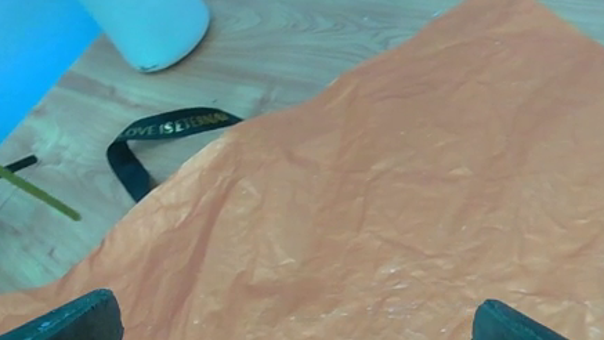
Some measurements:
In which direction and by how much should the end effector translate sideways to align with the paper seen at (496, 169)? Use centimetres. 11.7 centimetres right
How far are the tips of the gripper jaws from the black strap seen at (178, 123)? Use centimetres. 41.0 centimetres
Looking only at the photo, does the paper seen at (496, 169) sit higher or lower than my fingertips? higher
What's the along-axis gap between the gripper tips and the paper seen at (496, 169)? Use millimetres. 187 millimetres
